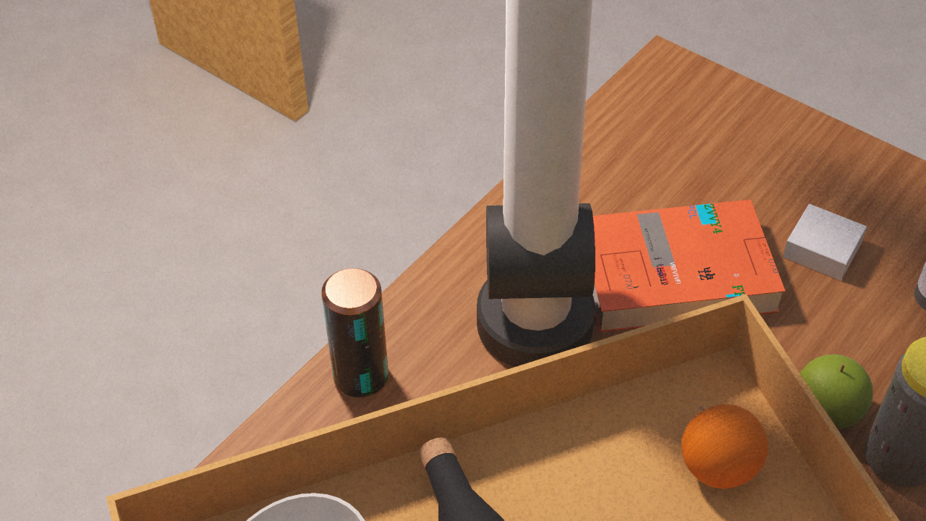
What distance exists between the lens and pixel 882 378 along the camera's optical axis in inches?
49.45

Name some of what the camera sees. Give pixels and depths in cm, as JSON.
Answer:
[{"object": "box", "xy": [825, 242], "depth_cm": 133.5}, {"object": "book", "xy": [680, 263], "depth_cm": 130.9}]

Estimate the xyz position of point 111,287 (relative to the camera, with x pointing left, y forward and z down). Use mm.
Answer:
(581, 2179, 45)

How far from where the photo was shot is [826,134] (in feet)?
4.841

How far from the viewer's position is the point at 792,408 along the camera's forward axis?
3.901 ft

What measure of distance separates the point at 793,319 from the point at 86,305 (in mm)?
1271

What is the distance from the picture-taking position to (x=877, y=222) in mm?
1388

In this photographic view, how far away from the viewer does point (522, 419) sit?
4.021 ft

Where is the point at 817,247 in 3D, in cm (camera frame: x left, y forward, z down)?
(-35.9, 133.0, -1.3)

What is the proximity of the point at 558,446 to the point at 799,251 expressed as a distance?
33.8 cm

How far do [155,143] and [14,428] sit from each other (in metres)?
0.628

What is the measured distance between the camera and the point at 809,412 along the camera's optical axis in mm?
1158

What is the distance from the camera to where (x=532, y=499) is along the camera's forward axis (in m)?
1.170

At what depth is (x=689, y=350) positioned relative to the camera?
4.114ft

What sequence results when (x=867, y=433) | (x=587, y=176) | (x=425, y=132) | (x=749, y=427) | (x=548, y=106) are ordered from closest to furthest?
(x=548, y=106), (x=749, y=427), (x=867, y=433), (x=587, y=176), (x=425, y=132)

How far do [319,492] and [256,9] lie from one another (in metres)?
1.298

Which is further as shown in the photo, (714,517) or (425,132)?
(425,132)
